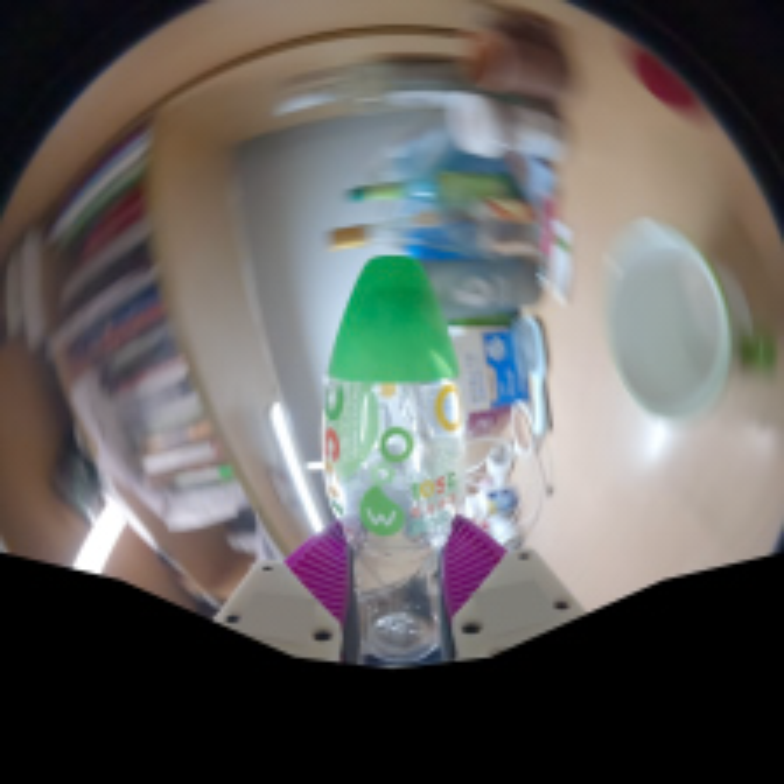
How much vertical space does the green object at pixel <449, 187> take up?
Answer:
roughly 20.3 cm
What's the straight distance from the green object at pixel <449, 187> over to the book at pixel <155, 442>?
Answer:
roughly 57.8 cm
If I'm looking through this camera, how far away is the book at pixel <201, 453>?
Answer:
roughly 37.8 cm
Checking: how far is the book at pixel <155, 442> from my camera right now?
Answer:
roughly 37.6 cm
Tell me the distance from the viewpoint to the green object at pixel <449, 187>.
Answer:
roughly 33.4 cm
